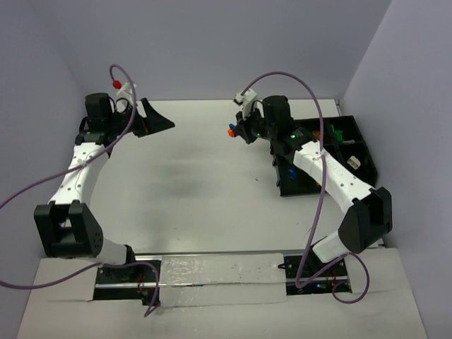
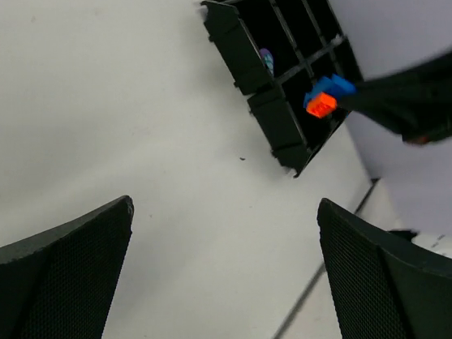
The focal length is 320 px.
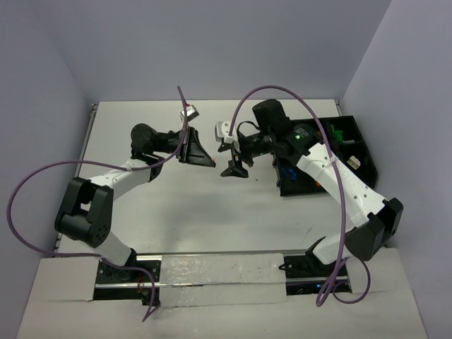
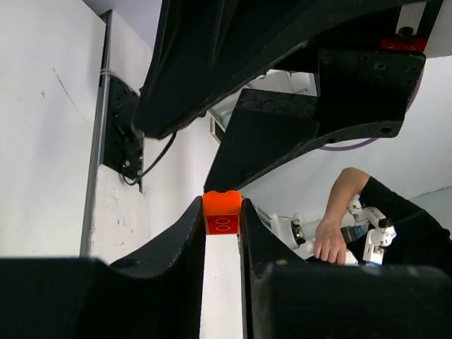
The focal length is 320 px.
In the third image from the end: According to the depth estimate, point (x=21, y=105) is 13.6 inches from the camera.
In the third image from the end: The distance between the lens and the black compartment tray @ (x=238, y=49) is 21.0 inches.
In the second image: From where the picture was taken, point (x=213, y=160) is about 19.9 inches away.
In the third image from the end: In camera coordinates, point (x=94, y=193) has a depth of 14.8 inches.
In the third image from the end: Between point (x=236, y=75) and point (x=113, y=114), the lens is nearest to point (x=113, y=114).
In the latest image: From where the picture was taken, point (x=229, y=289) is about 30.2 inches away.
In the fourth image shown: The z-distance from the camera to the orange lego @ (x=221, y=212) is 5.1 inches.
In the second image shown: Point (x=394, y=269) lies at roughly 3.0 inches from the camera.
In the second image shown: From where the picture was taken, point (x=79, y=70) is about 15.5 inches away.
